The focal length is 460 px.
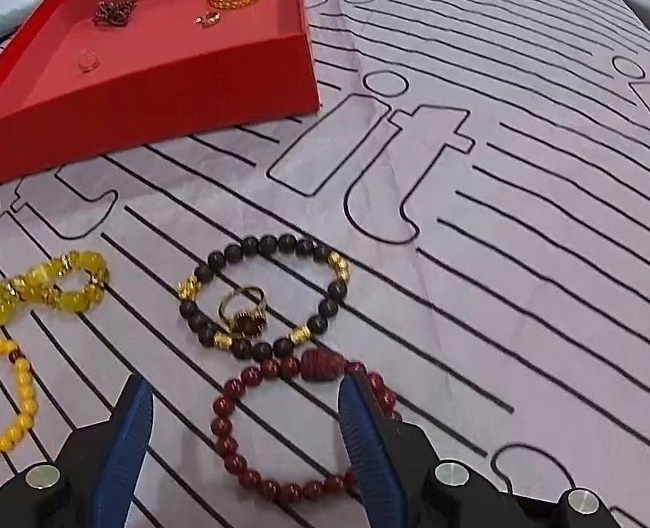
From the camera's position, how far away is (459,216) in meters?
0.199

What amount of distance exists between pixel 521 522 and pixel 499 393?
0.089 m

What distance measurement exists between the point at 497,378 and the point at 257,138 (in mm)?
166

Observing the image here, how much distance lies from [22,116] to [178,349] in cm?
16.5

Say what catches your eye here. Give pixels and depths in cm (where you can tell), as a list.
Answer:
- bed (580, 233): 18.7 cm
- red tray (138, 91): 21.4 cm
- black bracelet (265, 297)
- dark red bracelet (295, 436)

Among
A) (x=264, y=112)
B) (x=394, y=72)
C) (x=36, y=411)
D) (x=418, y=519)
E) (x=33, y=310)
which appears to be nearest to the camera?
(x=418, y=519)

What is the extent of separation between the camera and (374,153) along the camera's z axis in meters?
0.225

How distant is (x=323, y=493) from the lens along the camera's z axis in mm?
145

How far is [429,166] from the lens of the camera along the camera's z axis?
0.710 feet

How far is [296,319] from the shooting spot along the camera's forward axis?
18.3cm

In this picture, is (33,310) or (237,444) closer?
(237,444)

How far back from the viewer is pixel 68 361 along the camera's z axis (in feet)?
0.597

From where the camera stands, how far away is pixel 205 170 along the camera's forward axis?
0.761 ft

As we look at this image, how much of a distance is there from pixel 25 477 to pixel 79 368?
5.05 inches

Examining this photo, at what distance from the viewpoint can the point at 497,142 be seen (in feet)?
0.721

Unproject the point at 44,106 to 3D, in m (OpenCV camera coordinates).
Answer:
(-0.150, -0.089, 0.210)

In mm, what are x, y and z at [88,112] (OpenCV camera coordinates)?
(-126, -84, 220)

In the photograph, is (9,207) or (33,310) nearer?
(33,310)
